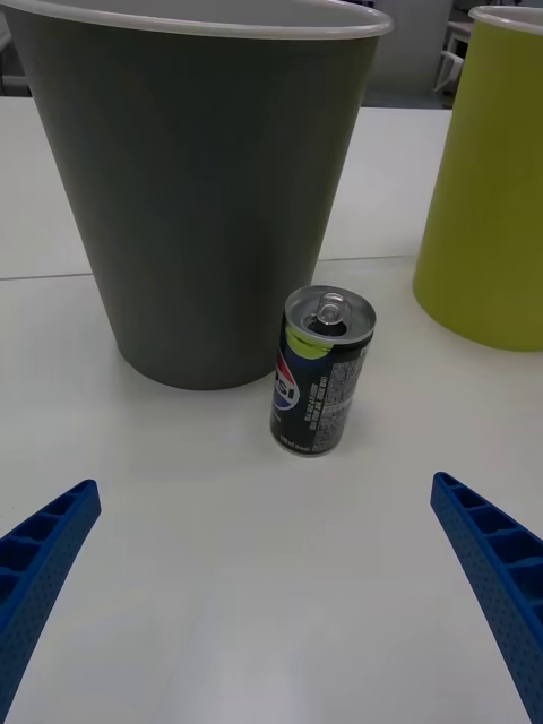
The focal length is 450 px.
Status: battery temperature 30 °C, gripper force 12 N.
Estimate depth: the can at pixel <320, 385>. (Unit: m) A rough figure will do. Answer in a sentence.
The z-distance from the camera to the can at pixel <320, 385> is 0.25 metres.
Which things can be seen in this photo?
A small drink can, a dark gray bin, a yellow-green bin and two blue gripper fingers are in view, on or above a white table.
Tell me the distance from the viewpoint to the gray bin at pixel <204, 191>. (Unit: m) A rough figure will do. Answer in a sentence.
In camera coordinates, the gray bin at pixel <204, 191> has a depth of 0.22 metres.
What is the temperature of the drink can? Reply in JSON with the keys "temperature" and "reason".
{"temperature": null, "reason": "A photo can't show how warm or cold the can is."}
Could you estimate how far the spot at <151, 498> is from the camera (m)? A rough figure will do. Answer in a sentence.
Looking through the camera, the spot at <151, 498> is about 0.27 metres away.
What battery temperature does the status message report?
The battery temperature is reported as 30 °C.
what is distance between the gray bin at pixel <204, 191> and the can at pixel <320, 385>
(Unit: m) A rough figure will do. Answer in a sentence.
The can at pixel <320, 385> lies at a distance from the gray bin at pixel <204, 191> of about 0.12 metres.
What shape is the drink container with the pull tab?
It is a cylinder.
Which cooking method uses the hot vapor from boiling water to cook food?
That method is called steaming.
